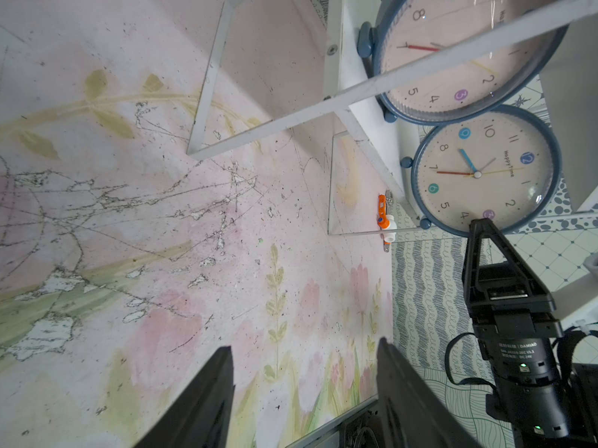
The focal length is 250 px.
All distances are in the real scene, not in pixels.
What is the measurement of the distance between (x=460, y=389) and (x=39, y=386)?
2.754 ft

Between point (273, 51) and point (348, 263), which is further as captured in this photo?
point (348, 263)

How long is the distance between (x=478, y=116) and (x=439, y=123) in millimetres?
45

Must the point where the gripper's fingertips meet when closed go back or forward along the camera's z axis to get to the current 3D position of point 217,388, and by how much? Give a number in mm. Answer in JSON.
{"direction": "back", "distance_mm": 18}

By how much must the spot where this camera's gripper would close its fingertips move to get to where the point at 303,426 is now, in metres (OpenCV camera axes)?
(0.004, 0.213, 0.256)

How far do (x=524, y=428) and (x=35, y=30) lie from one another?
0.505 m

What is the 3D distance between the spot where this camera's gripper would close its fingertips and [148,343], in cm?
16.8

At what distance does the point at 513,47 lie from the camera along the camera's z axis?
0.560 feet

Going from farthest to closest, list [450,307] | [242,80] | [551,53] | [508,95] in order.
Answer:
[450,307] > [242,80] > [508,95] > [551,53]

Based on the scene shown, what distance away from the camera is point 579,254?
59.6 cm

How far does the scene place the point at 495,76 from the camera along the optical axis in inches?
7.54

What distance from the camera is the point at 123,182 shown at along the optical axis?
0.199 meters

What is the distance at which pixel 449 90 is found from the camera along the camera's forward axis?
20.7cm

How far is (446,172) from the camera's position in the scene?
0.260m

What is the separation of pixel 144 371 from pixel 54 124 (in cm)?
17.7

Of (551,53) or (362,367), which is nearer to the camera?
(551,53)

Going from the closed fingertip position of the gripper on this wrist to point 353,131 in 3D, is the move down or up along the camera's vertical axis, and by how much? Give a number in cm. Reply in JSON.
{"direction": "up", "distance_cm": 11.4}

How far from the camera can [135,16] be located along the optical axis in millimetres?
217

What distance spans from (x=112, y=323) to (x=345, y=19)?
265mm

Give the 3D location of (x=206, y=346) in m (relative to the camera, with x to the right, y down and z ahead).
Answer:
(-0.088, 0.109, 0.245)

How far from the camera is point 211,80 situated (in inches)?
10.86

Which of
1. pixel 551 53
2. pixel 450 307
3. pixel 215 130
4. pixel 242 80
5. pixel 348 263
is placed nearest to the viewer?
pixel 551 53

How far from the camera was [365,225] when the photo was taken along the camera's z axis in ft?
2.052

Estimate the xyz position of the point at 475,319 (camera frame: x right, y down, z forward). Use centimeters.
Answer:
(17.5, 8.8, 24.6)

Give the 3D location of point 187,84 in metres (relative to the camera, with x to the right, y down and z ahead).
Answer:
(-0.111, -0.131, 0.253)

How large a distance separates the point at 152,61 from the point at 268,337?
0.296 m

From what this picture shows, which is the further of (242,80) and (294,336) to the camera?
(294,336)
